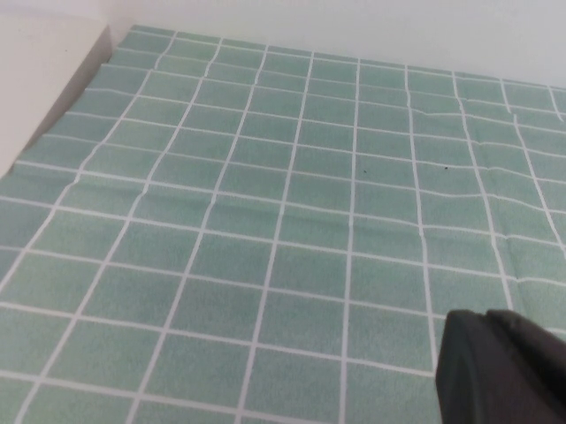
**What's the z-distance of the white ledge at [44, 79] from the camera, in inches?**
20.4 inches.

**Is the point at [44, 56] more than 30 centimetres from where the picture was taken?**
Yep.

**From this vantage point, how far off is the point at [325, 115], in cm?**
52.4 centimetres.

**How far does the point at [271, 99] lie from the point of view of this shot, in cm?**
54.1 centimetres.

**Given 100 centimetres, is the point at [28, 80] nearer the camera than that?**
Yep.

